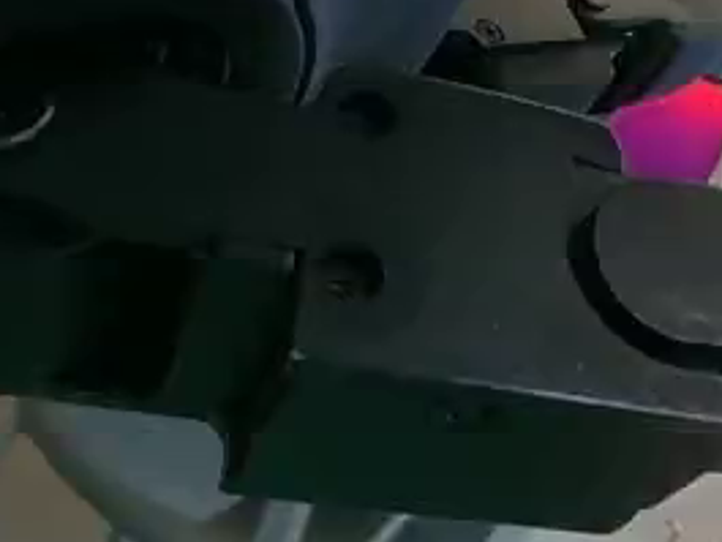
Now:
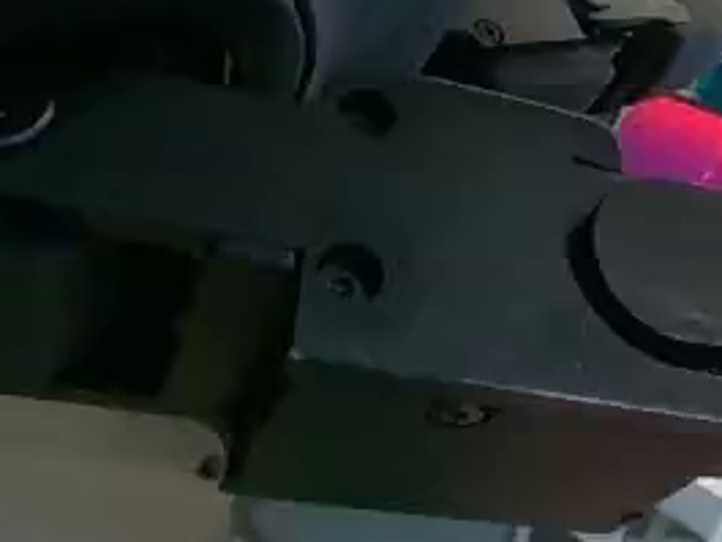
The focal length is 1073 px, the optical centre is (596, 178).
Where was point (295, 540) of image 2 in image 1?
[84, 436]
